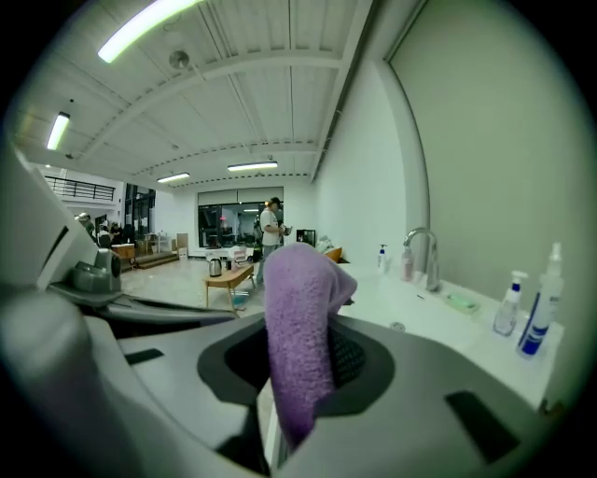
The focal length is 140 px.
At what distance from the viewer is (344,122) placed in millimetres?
1485

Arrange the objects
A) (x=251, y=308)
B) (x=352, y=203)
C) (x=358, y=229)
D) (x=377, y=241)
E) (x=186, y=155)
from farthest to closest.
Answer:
(x=186, y=155), (x=251, y=308), (x=352, y=203), (x=358, y=229), (x=377, y=241)

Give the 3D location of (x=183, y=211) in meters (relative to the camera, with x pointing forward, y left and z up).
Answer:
(4.061, 4.069, 1.048)

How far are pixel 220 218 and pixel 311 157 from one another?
10.695ft

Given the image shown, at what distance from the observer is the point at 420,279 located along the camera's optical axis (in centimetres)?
53.6

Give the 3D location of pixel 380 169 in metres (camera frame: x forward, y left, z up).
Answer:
(0.904, -0.591, 0.534)

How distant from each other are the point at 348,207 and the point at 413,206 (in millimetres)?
946

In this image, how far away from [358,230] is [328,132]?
193.1 cm

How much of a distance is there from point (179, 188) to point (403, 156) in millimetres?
6049

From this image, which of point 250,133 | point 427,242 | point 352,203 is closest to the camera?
point 427,242

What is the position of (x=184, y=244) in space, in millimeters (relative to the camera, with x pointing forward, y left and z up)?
(4179, 4084, -91)

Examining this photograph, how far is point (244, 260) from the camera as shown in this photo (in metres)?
2.119

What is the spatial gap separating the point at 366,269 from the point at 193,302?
2.253 meters

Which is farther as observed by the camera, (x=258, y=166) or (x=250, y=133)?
(x=258, y=166)

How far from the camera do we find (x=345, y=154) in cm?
159.4

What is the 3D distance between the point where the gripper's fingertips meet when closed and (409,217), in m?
0.873

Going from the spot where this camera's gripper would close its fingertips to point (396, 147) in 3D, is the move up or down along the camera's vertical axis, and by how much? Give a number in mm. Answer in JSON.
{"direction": "up", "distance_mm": 637}

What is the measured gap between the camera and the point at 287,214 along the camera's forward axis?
13.734 feet

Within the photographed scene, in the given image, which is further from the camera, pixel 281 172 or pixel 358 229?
pixel 281 172

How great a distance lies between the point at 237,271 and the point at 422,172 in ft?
7.113

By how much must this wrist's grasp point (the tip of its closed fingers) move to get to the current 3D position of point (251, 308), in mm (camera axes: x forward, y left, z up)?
(1593, 631, -822)

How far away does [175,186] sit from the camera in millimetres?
3897

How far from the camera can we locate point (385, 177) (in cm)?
85.1

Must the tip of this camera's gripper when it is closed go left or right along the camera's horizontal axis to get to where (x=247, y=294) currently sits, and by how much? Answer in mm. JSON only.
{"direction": "left", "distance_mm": 825}

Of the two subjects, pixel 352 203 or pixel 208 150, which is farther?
pixel 208 150

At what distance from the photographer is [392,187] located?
79.0 cm

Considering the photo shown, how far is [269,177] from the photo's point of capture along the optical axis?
408.5 centimetres
